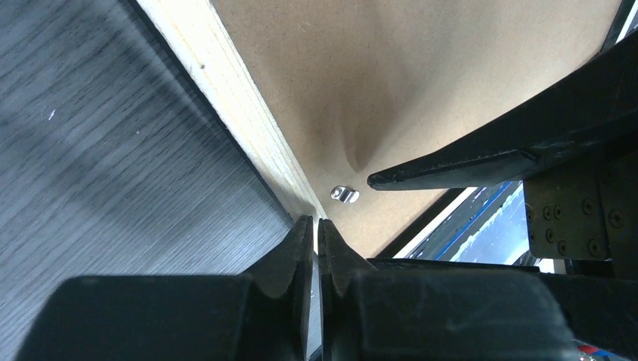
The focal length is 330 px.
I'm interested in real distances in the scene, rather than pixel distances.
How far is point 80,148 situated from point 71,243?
1.45 inches

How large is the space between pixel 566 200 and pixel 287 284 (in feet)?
0.39

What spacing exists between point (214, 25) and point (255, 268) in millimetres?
70

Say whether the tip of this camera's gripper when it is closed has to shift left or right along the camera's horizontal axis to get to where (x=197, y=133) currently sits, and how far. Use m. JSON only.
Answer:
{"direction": "left", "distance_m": 0.041}

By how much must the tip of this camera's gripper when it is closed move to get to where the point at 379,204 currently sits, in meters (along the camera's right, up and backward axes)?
(0.042, 0.003, -0.064)

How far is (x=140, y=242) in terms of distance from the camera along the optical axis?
127 millimetres

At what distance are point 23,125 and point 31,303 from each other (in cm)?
6.9

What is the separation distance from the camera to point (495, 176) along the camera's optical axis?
137mm

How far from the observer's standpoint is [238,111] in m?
0.11

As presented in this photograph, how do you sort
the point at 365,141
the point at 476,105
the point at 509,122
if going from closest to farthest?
1. the point at 509,122
2. the point at 365,141
3. the point at 476,105

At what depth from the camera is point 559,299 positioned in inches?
3.71

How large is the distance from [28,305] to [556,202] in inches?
8.07

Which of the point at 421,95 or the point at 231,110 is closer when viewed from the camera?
the point at 231,110

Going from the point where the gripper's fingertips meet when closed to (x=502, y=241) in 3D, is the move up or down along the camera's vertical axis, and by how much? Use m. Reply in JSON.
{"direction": "down", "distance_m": 0.082}

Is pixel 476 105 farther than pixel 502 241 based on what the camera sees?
No

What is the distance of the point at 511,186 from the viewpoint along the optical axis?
397 millimetres

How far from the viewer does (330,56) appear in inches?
5.10

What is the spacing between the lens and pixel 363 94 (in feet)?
0.50

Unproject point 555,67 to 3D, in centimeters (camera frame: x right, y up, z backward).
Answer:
(19.4, 9.5, -26.3)

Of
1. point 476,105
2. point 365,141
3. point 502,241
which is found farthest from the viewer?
point 502,241

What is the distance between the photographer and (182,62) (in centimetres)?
9.5

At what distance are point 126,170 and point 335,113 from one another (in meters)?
0.09

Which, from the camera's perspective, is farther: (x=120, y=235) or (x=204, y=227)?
(x=204, y=227)

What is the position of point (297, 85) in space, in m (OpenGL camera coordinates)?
(-0.008, 0.038, -0.127)

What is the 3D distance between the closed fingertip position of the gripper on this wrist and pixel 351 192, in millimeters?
42

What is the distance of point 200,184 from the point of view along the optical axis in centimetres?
12.9

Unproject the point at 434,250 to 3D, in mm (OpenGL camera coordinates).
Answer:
(127, -74, -355)
